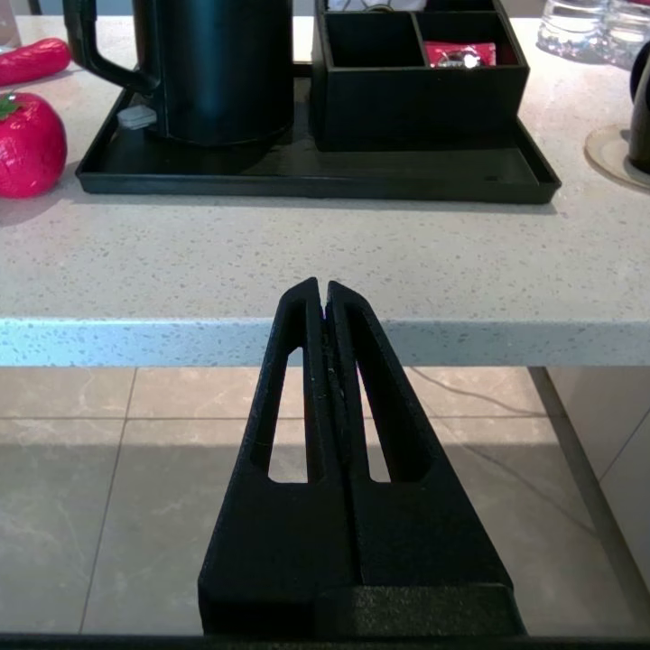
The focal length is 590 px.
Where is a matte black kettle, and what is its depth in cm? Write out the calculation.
Position in the image: (213, 43)
Edges: (92, 73), (292, 73)
Size in the image = 292 - 92 = 200 px
Physical size: about 16.6 cm
Depth = focal length * physical size / size in the image = 590 * 16.6 / 200 = 49.0 cm
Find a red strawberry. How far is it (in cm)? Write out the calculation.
Position in the image: (4, 132)
Edges: (7, 93), (7, 197)
Size in the image = 197 - 93 = 104 px
Physical size: about 7.1 cm
Depth = focal length * physical size / size in the image = 590 * 7.1 / 104 = 40.3 cm
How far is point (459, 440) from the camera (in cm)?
139.0
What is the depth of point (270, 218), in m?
0.429
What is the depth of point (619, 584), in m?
1.138
